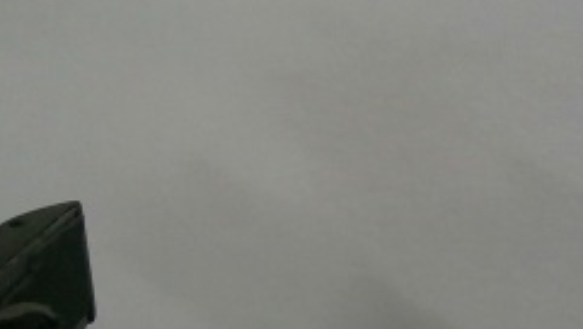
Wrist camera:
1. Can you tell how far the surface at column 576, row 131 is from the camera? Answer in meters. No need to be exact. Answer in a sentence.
Along the camera's viewing axis, the surface at column 576, row 131 is 0.17 meters out.
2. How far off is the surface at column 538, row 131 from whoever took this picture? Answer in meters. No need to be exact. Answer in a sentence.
In camera coordinates, the surface at column 538, row 131 has a depth of 0.17 meters.
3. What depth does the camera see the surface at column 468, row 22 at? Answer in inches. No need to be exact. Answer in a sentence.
The surface at column 468, row 22 has a depth from the camera of 7 inches.
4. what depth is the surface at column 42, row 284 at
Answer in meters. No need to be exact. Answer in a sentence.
From the viewpoint of this photo, the surface at column 42, row 284 is 0.07 meters away.
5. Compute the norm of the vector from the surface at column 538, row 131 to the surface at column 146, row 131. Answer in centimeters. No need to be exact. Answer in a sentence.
The estimated distance from the surface at column 146, row 131 to the surface at column 538, row 131 is 13 centimeters.
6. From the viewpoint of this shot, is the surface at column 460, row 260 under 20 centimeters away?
yes
